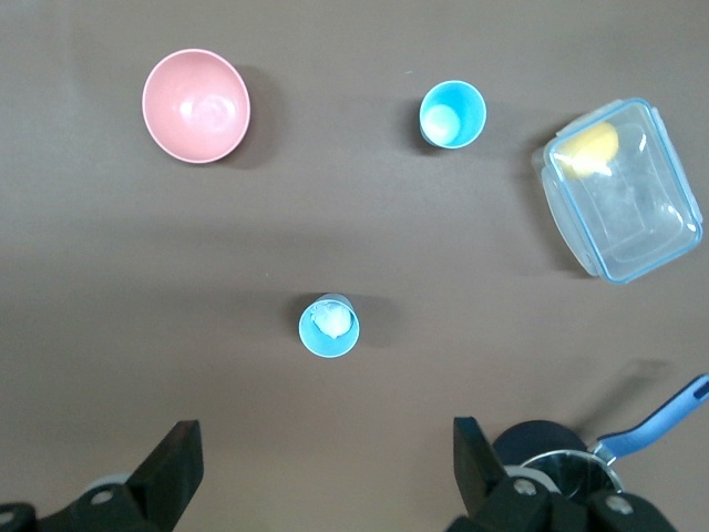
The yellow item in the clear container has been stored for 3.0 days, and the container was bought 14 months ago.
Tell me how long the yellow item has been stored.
3.0 days
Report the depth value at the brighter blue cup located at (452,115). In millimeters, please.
563 millimeters from the camera.
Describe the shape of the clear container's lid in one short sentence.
The lid is rectangular with rounded corners.
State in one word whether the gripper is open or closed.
Open
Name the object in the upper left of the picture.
A pink bowl
